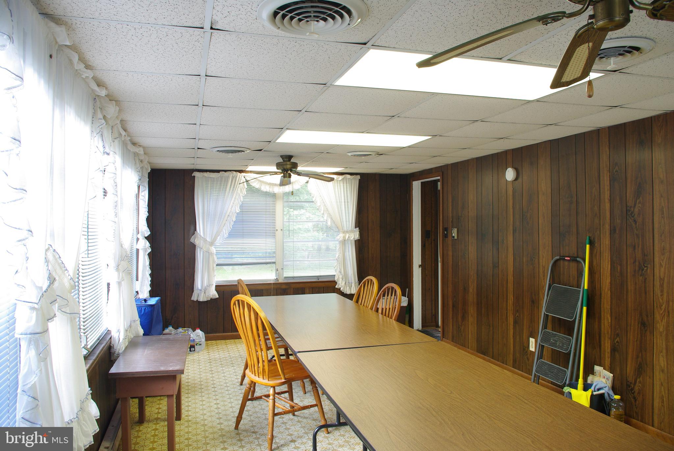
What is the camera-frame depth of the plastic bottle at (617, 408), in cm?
348.7
